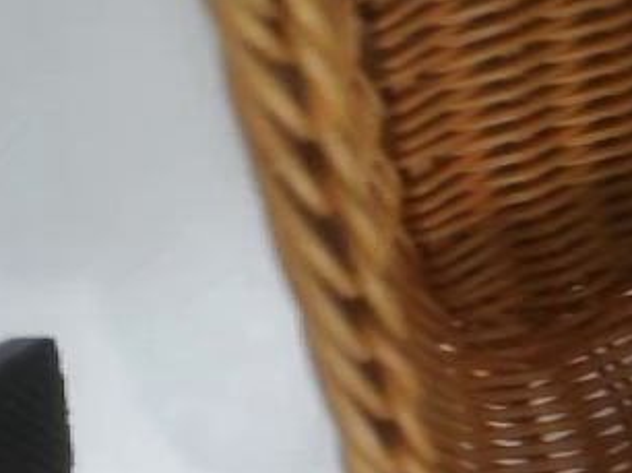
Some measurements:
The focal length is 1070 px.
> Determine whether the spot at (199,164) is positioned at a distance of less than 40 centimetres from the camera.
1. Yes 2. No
1
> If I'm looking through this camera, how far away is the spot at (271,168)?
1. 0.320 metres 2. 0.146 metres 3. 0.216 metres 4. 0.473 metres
2
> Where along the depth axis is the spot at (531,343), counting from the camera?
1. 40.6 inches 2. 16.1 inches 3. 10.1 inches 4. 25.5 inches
3
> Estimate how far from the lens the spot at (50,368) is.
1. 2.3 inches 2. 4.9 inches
2
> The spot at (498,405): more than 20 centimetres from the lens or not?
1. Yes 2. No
1
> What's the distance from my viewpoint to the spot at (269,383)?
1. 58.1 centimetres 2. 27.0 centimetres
2
